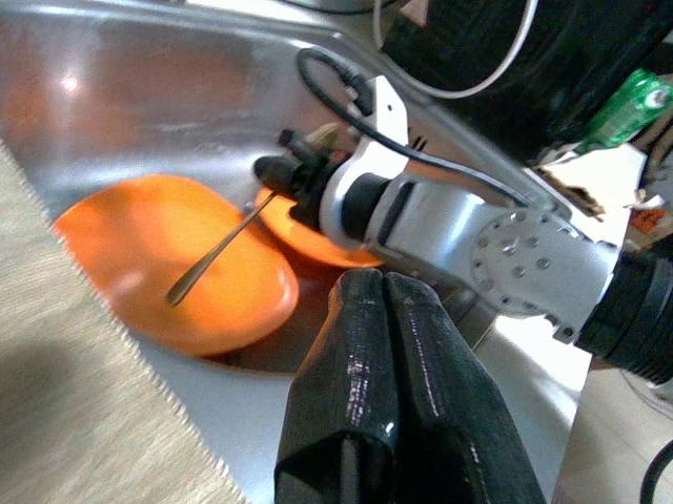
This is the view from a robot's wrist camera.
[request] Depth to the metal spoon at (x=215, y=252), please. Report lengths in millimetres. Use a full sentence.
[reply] Relative to the camera, the metal spoon at (x=215, y=252) sits at a depth of 436 mm.
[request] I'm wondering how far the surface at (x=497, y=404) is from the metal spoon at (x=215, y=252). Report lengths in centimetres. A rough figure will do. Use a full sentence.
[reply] The vector from the metal spoon at (x=215, y=252) to the surface at (x=497, y=404) has a length of 40 cm.
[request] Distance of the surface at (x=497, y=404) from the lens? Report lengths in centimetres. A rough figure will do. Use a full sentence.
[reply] Looking through the camera, the surface at (x=497, y=404) is about 6 cm away.
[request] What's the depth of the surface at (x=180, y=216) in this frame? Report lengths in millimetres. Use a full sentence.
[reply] Looking through the camera, the surface at (x=180, y=216) is about 457 mm away.
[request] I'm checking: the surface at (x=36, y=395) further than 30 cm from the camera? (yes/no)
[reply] no
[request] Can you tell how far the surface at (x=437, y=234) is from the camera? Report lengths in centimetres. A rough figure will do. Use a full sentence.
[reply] Relative to the camera, the surface at (x=437, y=234) sits at a depth of 23 cm.
